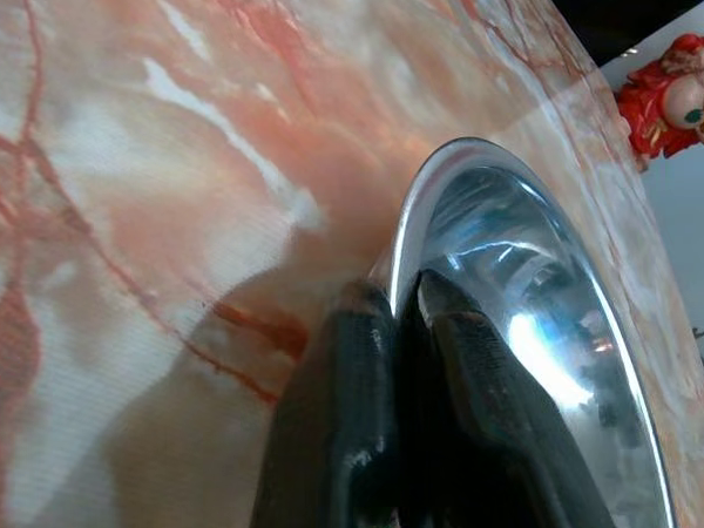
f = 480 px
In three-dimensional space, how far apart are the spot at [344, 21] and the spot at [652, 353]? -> roughly 0.337m
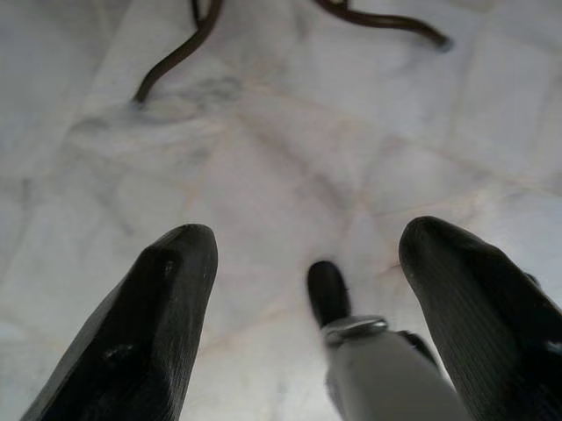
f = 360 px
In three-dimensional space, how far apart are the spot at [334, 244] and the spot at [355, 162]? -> roughly 0.162m
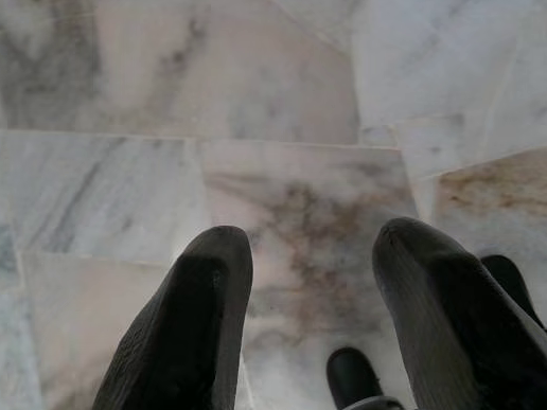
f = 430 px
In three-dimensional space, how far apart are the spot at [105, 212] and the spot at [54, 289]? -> roughly 0.155m
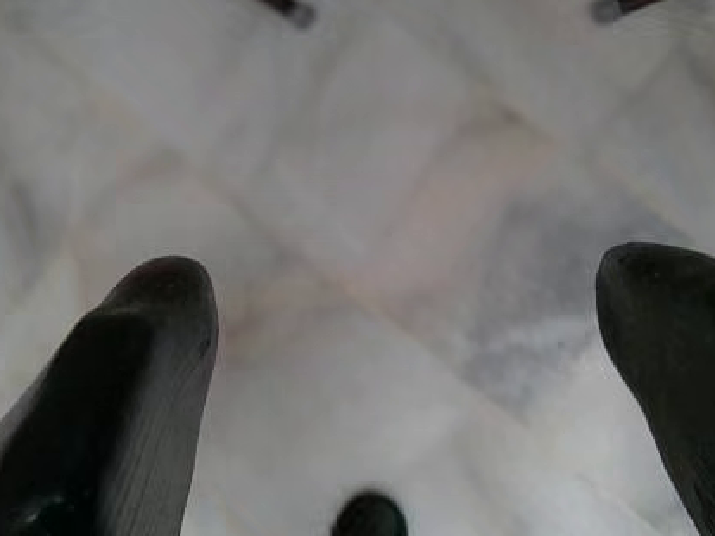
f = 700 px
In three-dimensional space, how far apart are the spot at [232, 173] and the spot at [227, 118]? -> roughly 0.063m
